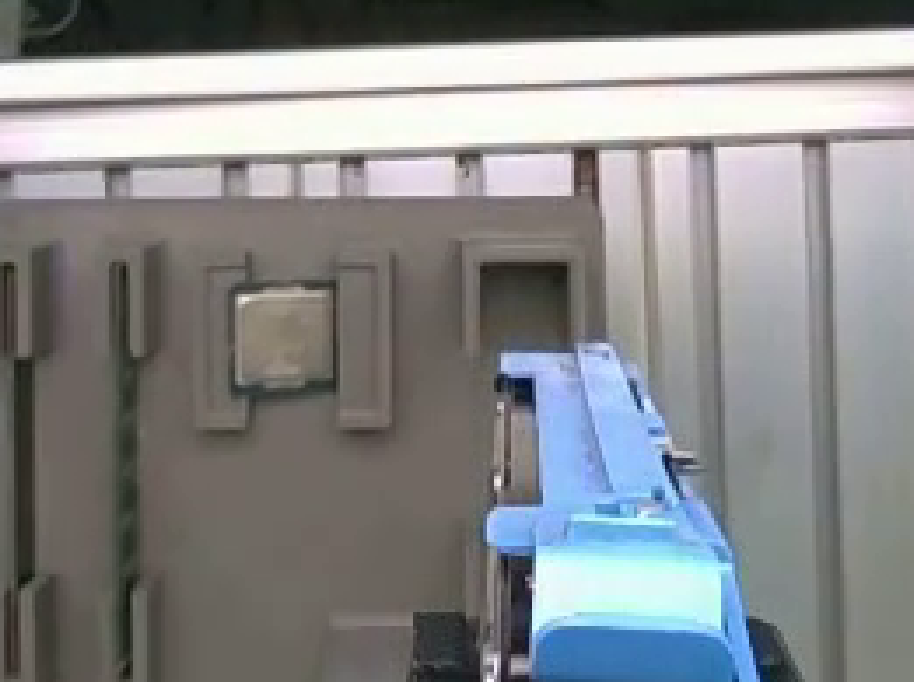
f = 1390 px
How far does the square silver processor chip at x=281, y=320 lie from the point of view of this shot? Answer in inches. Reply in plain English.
Along the camera's viewing axis, the square silver processor chip at x=281, y=320 is 17.9 in out.

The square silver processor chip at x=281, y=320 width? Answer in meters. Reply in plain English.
The square silver processor chip at x=281, y=320 is roughly 0.033 m across.

